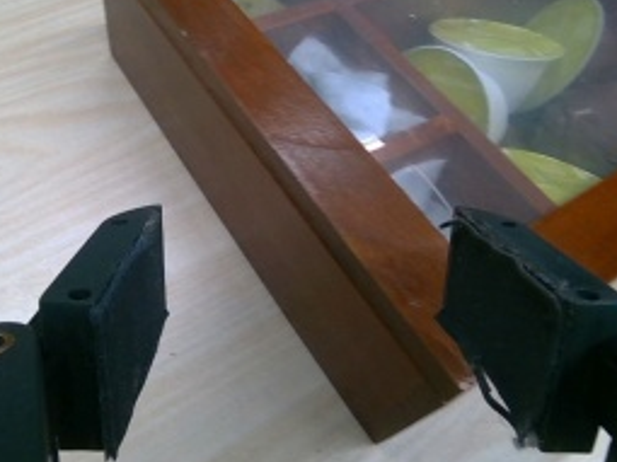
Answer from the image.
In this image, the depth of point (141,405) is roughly 15 centimeters.
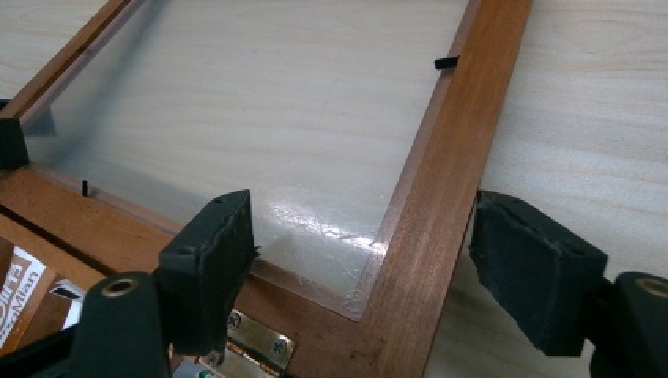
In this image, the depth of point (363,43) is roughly 17 centimeters.
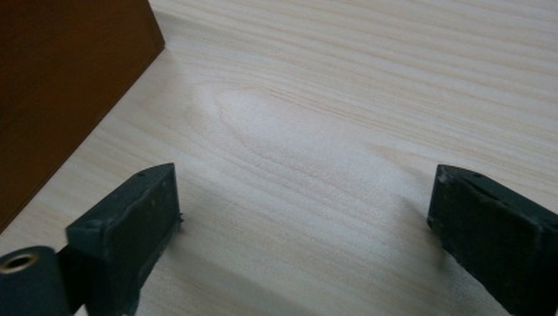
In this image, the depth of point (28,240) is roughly 10 centimeters.
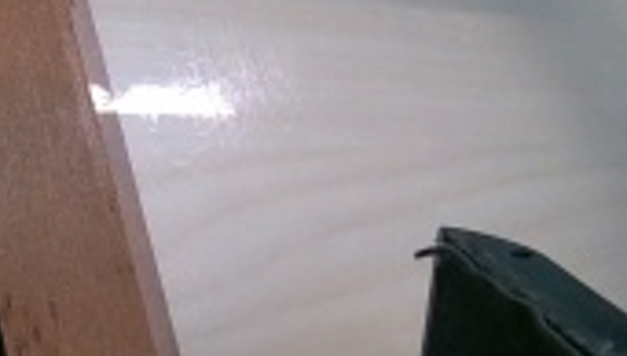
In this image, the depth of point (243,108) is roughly 19 centimeters.
